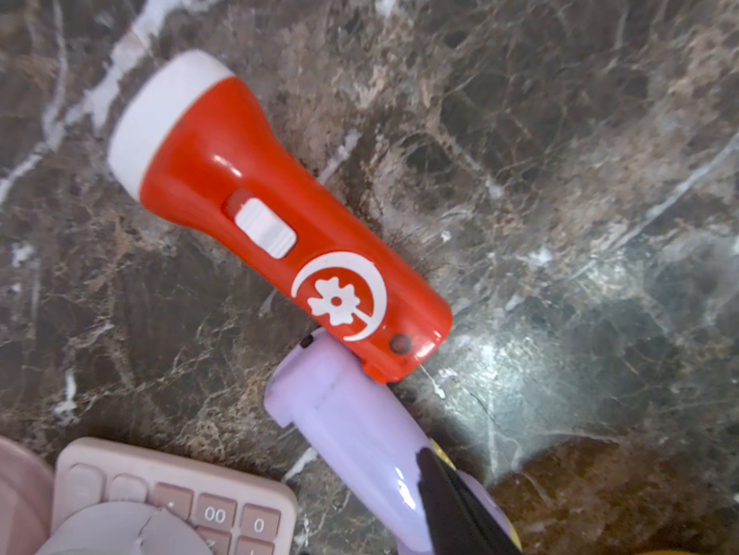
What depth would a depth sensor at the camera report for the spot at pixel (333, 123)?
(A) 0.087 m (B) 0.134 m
(B)
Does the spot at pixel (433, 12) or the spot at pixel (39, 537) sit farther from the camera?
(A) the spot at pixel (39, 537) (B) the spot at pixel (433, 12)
(A)
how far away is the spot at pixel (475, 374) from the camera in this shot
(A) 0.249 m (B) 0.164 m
(B)
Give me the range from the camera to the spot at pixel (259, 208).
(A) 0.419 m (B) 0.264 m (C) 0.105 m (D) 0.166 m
(C)
